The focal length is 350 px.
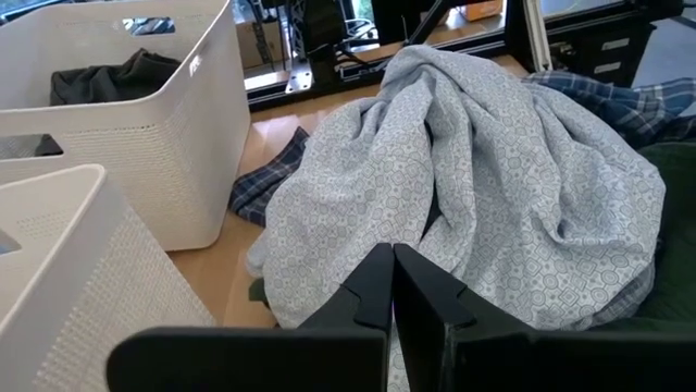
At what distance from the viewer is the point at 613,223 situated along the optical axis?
0.185 m

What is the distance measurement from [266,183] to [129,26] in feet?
1.223

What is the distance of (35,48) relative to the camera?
522 mm

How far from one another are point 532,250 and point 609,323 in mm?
93

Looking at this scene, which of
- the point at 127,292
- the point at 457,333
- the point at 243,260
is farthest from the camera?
the point at 243,260

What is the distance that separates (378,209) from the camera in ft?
0.716

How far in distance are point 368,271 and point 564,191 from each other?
18.2cm

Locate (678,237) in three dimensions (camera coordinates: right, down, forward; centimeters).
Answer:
(25.3, 2.9, 27.0)

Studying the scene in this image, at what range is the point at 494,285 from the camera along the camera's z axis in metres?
0.205

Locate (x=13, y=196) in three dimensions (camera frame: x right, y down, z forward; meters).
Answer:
(-0.225, -0.002, 0.232)

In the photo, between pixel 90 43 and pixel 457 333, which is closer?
pixel 457 333

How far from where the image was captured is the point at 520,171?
213mm

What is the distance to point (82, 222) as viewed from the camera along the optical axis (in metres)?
0.185

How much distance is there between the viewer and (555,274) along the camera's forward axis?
0.186m

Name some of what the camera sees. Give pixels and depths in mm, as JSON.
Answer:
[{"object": "pale garment", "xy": [491, 186], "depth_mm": 222}]

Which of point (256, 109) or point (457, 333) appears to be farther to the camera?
point (256, 109)

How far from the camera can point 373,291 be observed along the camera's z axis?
0.072m

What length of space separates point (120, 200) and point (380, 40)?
808 millimetres
